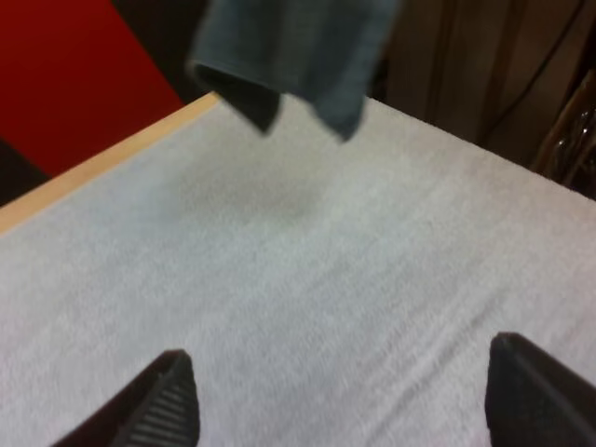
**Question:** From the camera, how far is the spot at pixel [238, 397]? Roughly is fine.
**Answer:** 20 inches

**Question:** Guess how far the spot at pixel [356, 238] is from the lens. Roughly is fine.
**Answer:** 25 inches

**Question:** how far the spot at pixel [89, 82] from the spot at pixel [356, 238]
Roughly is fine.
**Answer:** 26 inches

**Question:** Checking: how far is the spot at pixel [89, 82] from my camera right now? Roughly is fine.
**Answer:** 41 inches

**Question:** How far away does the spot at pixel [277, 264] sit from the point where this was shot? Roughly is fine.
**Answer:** 24 inches

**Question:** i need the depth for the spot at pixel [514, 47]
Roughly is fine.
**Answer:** 47 inches

